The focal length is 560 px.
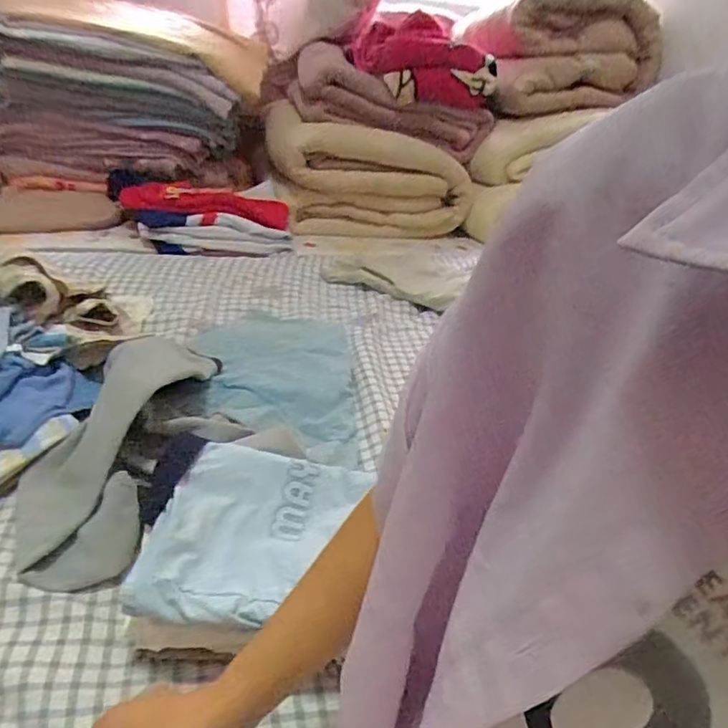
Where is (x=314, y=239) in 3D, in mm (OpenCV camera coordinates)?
(-121, -307, 1387)

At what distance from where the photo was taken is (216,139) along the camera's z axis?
1510 mm

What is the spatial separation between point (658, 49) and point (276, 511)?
1658 millimetres

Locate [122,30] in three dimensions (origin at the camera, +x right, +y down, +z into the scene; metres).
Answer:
(-0.594, -0.819, 1.382)

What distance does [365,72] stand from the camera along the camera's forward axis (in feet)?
4.58

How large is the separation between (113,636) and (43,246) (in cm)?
95.1

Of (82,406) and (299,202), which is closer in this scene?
(82,406)

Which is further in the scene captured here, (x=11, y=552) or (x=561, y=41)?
(x=561, y=41)

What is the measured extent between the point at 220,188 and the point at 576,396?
1393 mm

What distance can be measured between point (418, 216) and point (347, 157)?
9.52 inches

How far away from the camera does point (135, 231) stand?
1257mm

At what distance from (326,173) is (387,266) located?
268 mm

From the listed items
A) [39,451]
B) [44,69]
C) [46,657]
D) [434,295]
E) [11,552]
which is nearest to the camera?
[46,657]

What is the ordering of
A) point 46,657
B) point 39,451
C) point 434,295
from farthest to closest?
point 434,295, point 39,451, point 46,657

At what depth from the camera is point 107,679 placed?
44.5 cm

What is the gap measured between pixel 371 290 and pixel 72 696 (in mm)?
813

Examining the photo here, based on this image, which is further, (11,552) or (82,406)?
(82,406)

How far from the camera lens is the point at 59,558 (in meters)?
0.51

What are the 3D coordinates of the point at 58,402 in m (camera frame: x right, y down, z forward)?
(-0.361, 0.045, 0.665)

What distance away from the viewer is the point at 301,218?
140.9 cm

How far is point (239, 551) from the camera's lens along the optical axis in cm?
48.5

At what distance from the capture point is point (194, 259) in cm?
115.8

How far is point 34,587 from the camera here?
19.52 inches
